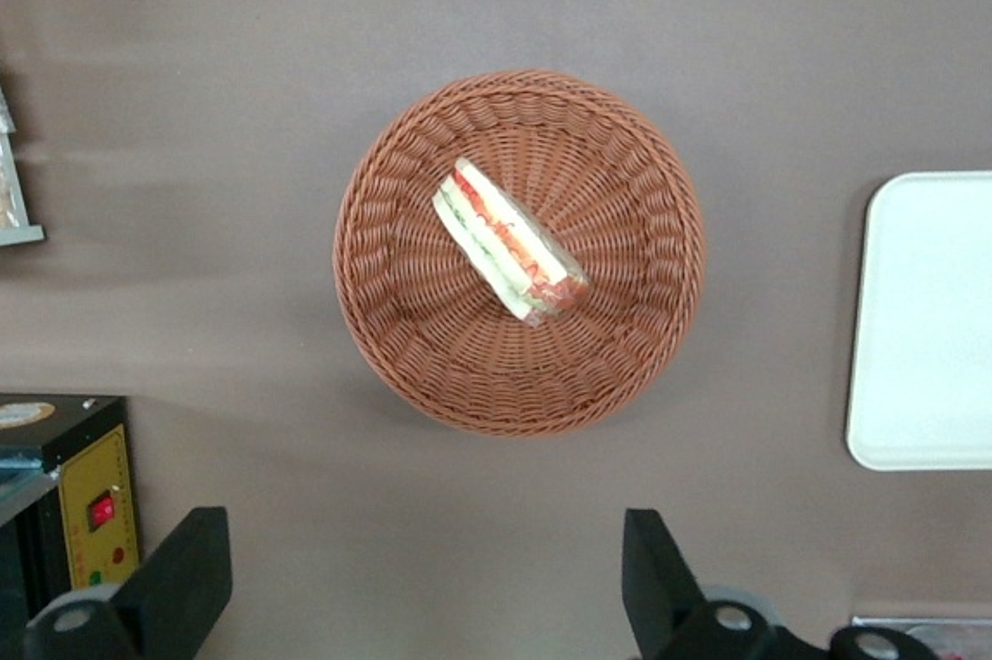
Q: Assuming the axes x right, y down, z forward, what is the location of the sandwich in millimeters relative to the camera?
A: (21, -44, 482)
